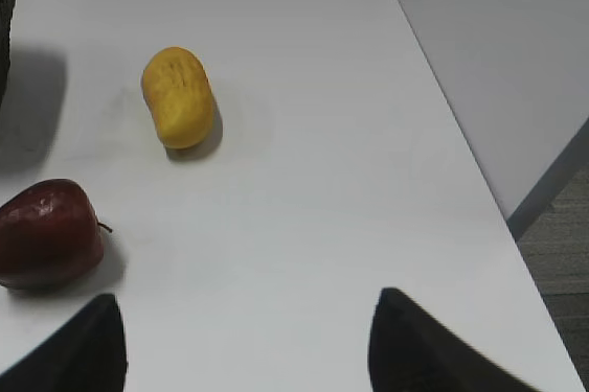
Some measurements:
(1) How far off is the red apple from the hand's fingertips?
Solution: roughly 271mm
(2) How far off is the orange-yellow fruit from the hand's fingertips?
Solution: roughly 377mm
